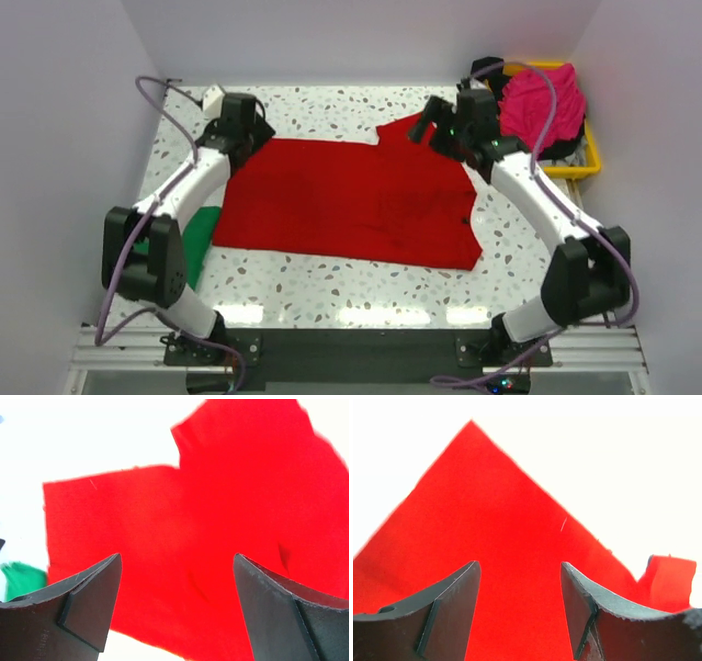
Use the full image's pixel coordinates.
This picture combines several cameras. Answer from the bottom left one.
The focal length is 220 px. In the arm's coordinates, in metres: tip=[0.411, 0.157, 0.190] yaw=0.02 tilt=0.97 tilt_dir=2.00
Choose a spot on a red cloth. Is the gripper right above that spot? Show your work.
Red cloth: pixel (229, 508)
Spot straight below the gripper: (239, 544)
Error right in the image ≈ -0.014 m
Error up in the image ≈ 0.050 m
Image right, in the arm's axes = (cos(yaw), sin(yaw)) = (cos(0.02), sin(0.02)) = (1.000, 0.020)
Image up, in the arm's axes = (-sin(yaw), cos(yaw)) = (-0.020, 1.000)
Move = error right × image right + error up × image up = -0.014 × (1.000, 0.020) + 0.050 × (-0.020, 1.000) = (-0.015, 0.050) m
Goal = tip + move = (0.411, 0.157) + (-0.015, 0.050) = (0.396, 0.207) m
Length of the move = √((-0.015)² + 0.050²) = 0.052 m
Lined up (within 0.02 m)? 0.052 ≥ 0.02, so no
